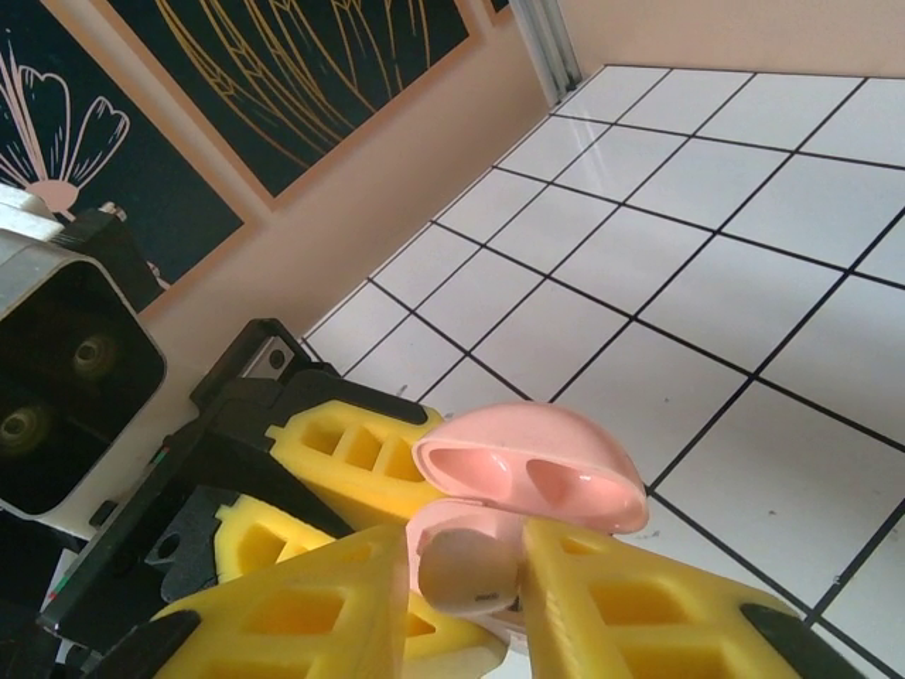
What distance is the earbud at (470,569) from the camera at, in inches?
I'd say 4 inches.

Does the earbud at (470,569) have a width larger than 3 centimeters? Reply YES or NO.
NO

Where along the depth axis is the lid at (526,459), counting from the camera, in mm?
I'd say 101 millimeters.

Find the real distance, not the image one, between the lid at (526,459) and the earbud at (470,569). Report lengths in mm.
About 21 millimeters.

